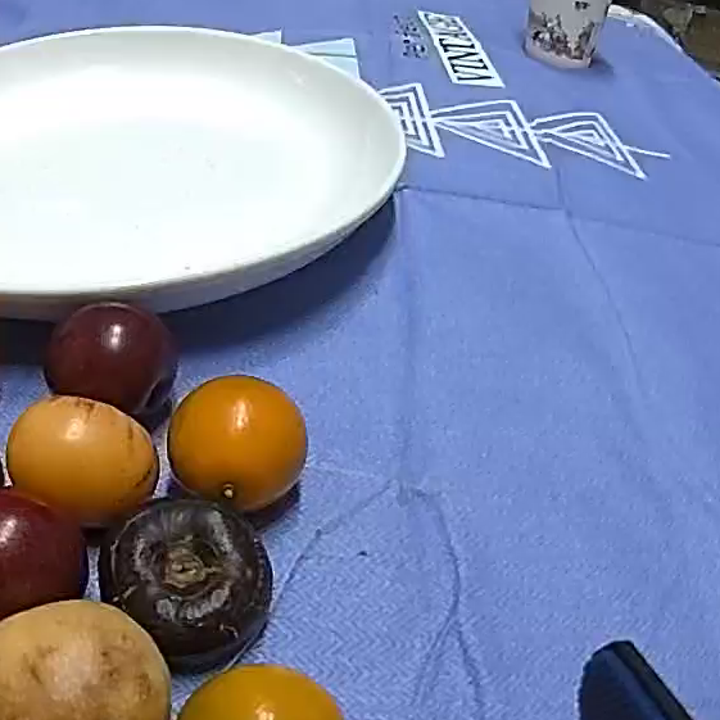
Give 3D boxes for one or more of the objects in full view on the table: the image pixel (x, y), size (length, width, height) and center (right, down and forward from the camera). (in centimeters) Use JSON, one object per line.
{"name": "yellow orange fruit", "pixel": [239, 442], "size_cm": [3.4, 2.8, 3.2], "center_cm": [-3.3, 2.8, 20.9]}

